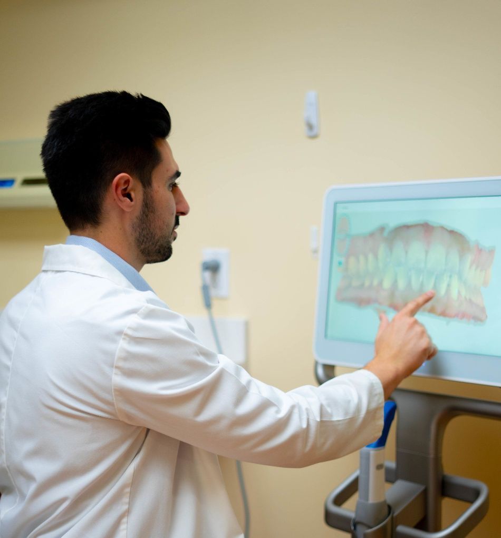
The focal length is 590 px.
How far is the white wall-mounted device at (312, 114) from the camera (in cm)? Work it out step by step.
Edges: (310, 91), (312, 138)
Real span: about 12.6 cm
Span in pixels = sqrt((312 - 310)^2 + (138 - 91)^2) = 47 px
Depth = focal length * real span / span in pixels = 590 * 12.6 / 47 = 158.2 cm
